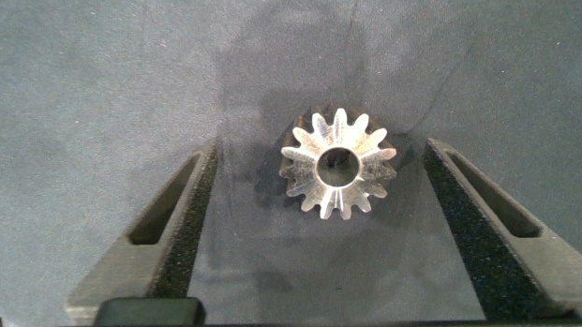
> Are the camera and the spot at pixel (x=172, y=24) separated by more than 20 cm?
Nope
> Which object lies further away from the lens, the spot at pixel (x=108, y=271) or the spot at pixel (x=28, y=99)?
The spot at pixel (x=28, y=99)
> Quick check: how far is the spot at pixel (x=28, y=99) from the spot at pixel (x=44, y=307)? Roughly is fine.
11 cm
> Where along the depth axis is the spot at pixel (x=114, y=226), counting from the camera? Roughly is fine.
15 cm
